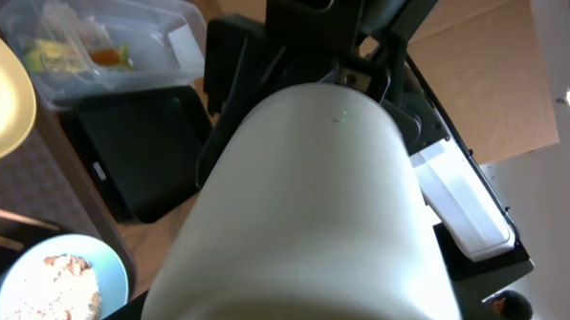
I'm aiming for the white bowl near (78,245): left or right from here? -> left
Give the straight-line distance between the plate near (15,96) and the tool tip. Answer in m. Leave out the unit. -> 0.428
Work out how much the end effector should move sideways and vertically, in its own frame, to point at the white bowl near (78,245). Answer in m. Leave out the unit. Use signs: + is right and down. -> -0.253, 0.154
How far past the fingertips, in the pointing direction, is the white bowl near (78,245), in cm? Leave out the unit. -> 20.4
